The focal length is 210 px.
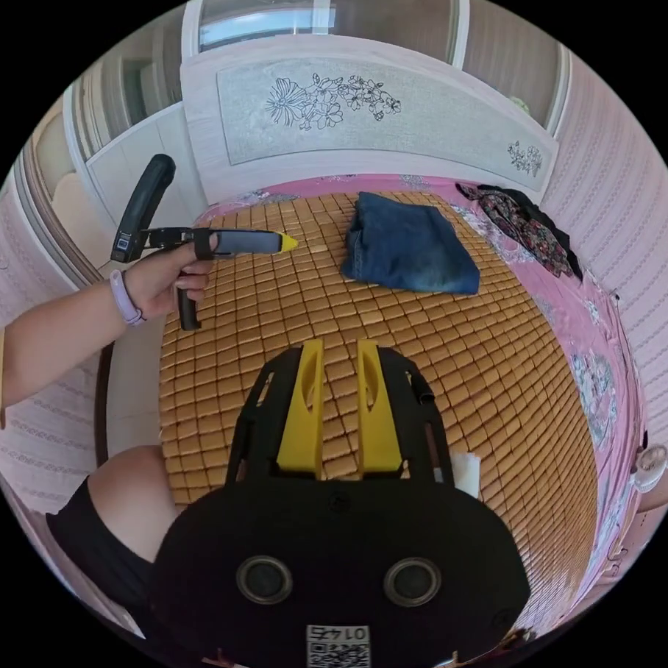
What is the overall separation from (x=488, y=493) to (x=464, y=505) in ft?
1.099

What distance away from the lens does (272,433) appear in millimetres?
66

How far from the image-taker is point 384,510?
0.040 meters

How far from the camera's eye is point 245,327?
1.130 ft

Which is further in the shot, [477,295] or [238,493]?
[477,295]

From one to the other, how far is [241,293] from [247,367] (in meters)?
0.157

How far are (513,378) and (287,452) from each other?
1.447 ft

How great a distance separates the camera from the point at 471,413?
0.904ft

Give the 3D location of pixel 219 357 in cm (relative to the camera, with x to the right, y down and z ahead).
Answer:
(-19.1, 3.7, 31.5)

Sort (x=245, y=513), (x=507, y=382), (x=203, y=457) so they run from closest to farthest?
(x=245, y=513) → (x=203, y=457) → (x=507, y=382)

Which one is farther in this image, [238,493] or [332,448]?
[332,448]

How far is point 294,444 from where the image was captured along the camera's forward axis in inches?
2.51

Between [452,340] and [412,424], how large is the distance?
0.334 m

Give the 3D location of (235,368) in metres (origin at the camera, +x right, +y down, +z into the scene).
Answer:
(-0.158, 0.053, 0.307)

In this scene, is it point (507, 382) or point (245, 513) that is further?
point (507, 382)

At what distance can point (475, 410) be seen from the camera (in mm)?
277

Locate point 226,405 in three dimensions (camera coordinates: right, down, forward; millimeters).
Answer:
(-162, 106, 275)

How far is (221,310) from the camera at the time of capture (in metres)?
0.362

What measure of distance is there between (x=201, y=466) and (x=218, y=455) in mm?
34

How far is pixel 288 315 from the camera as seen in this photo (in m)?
0.358

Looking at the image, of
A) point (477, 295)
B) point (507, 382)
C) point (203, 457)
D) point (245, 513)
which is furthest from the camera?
point (477, 295)

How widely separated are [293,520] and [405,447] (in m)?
0.042

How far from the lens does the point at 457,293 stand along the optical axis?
1.308 ft
